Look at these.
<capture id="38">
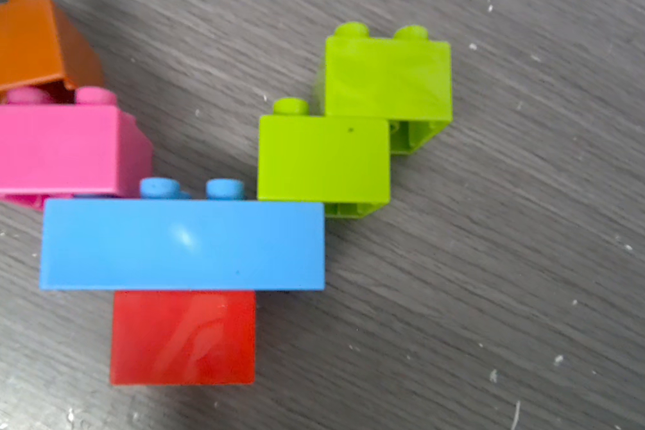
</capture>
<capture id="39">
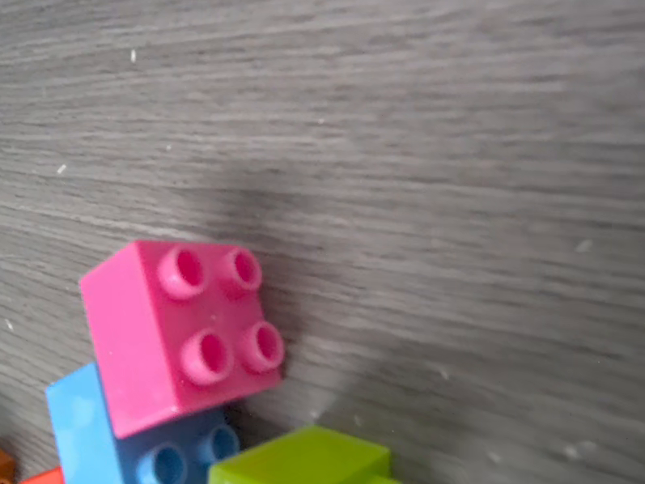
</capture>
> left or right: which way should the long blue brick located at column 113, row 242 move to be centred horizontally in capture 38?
right
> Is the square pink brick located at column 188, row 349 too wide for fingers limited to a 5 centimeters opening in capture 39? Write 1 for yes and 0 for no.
0
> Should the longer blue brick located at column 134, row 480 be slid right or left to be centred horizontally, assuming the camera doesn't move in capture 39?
right
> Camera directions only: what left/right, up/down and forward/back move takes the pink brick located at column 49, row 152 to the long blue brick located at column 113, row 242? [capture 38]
right by 1.5 centimeters, down by 1.9 centimeters, back by 0.1 centimeters
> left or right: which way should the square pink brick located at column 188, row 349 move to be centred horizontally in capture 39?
right
